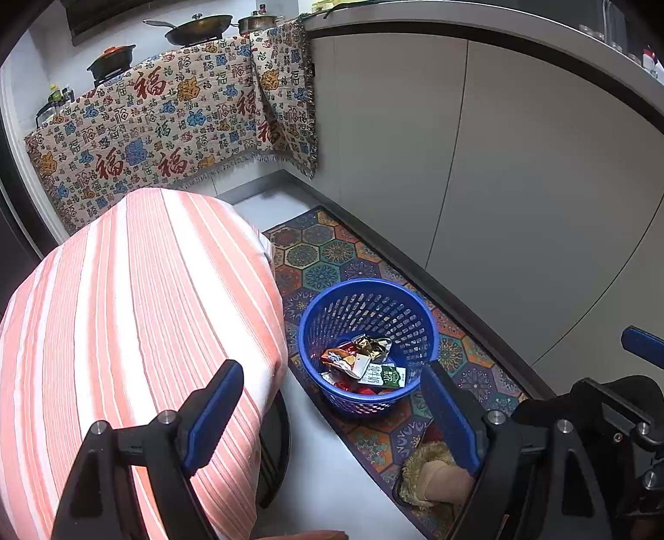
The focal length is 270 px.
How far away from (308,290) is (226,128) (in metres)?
0.740

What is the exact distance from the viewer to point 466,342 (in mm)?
682

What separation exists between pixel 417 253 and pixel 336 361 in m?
0.388

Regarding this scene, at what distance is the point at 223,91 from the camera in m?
0.787

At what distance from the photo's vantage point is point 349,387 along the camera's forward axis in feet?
1.795

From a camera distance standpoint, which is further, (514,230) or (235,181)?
(235,181)

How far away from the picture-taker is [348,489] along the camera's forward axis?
1.452 feet

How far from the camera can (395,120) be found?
21.64 inches

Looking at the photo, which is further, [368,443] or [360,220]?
[360,220]

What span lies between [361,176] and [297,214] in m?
0.420

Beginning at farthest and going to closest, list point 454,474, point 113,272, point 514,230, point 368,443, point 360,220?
point 360,220 > point 368,443 > point 514,230 > point 454,474 > point 113,272

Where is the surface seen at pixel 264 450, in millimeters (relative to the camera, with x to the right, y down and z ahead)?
(-161, 426, 504)

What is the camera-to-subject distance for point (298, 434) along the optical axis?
1.778 ft

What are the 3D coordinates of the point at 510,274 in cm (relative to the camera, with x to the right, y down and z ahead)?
(39.3, 0.3, 48.5)

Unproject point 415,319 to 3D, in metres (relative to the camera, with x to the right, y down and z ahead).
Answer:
(0.170, 0.099, 0.512)

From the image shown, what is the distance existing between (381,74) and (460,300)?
2.035 ft

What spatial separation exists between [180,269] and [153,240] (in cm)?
10.1

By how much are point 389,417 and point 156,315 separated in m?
0.556

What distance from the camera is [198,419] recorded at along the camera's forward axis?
0.065 m

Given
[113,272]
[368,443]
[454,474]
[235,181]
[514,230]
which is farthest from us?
[235,181]

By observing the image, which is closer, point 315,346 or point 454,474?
point 454,474

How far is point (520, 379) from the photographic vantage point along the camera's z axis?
55.9cm

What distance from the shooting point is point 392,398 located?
0.362m
